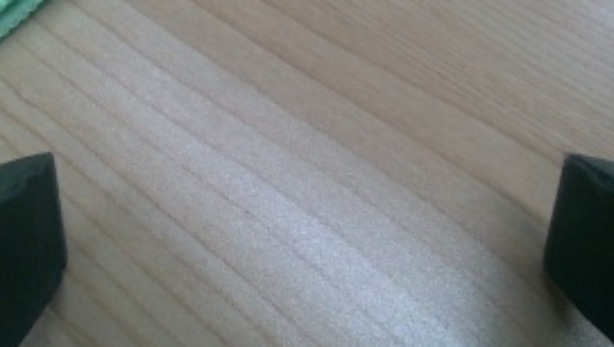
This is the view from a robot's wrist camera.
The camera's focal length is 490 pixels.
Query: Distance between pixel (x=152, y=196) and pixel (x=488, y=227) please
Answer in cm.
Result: About 6.9 cm
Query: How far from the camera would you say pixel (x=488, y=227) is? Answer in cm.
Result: About 10.5 cm
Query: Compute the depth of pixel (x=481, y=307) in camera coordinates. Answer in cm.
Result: About 9.8 cm
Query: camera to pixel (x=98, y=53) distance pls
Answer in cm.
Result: About 11.2 cm
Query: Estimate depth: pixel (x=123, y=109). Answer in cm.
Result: About 10.7 cm
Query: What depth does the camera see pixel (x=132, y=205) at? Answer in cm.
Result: About 9.9 cm
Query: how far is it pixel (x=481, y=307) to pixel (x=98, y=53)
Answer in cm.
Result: About 9.9 cm
